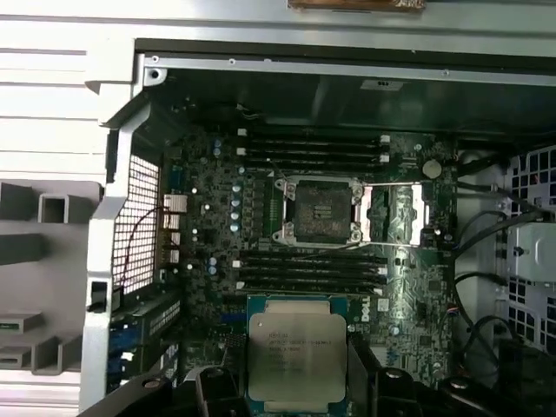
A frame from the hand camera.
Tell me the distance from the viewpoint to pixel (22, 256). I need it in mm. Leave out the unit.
358
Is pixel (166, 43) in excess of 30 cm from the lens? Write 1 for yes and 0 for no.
0
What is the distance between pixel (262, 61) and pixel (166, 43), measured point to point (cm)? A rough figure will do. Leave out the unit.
6
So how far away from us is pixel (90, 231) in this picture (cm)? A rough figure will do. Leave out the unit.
22
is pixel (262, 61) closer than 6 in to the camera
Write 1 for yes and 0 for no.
0
